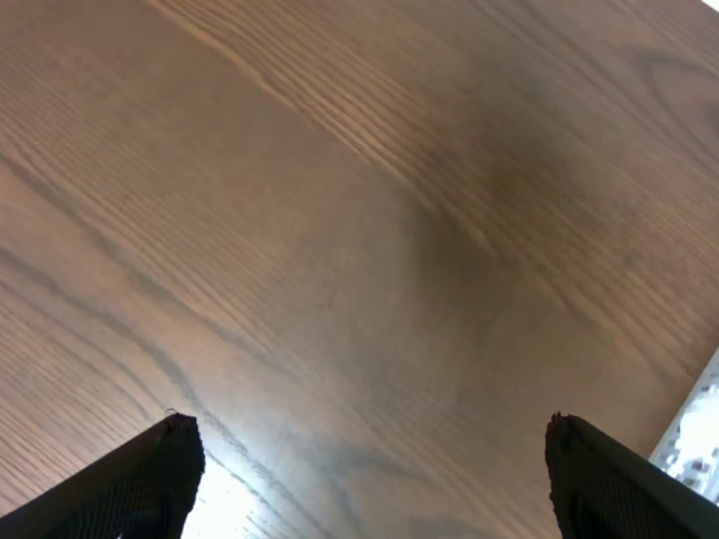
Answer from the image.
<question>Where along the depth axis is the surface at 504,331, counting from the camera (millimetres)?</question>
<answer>404 millimetres</answer>
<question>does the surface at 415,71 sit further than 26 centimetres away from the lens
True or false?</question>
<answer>true</answer>
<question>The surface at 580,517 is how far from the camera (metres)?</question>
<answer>0.081 metres</answer>
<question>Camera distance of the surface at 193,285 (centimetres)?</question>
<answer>39.9 centimetres</answer>
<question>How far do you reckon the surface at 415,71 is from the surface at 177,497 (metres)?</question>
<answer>0.429 metres</answer>
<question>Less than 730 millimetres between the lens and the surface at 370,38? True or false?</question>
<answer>true</answer>
